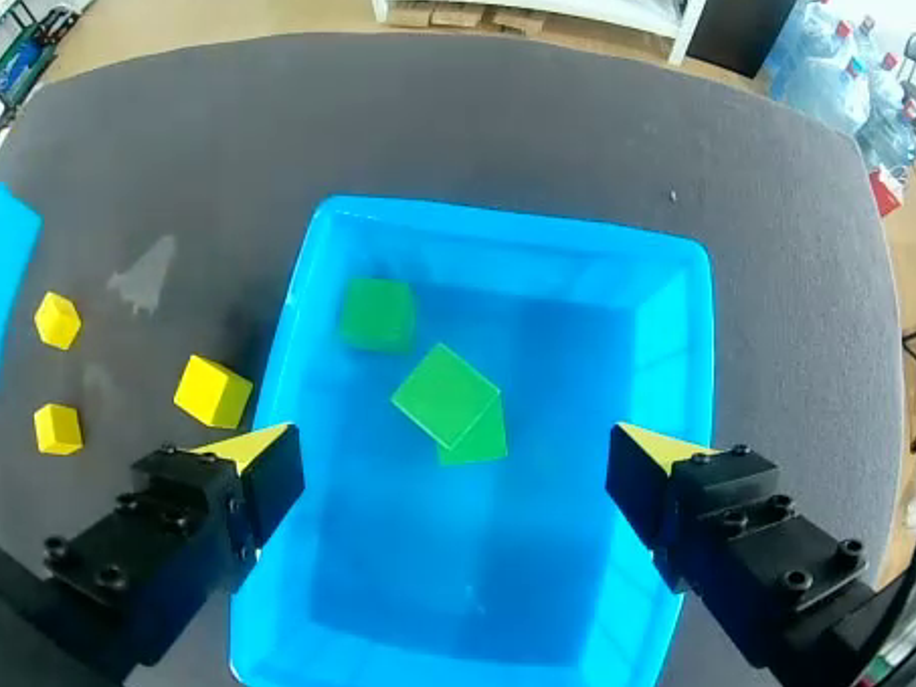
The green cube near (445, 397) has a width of 2.8 centimetres.
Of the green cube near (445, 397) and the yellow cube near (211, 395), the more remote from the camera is the yellow cube.
